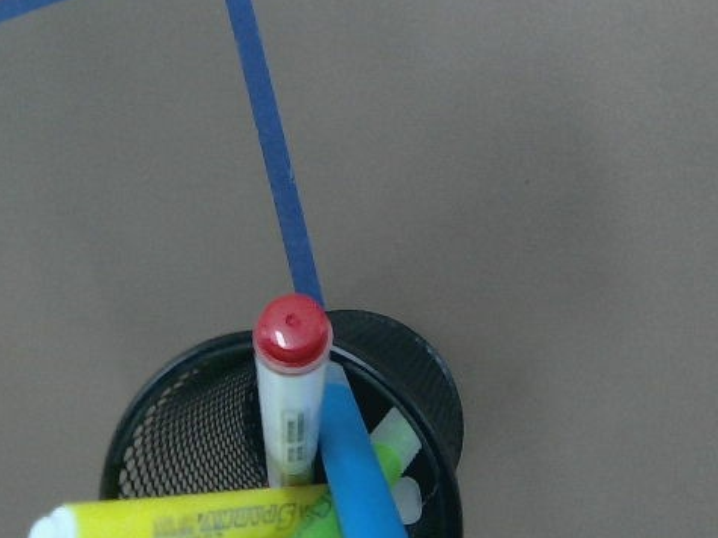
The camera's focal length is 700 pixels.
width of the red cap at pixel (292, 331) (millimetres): 15
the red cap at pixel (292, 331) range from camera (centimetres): 14
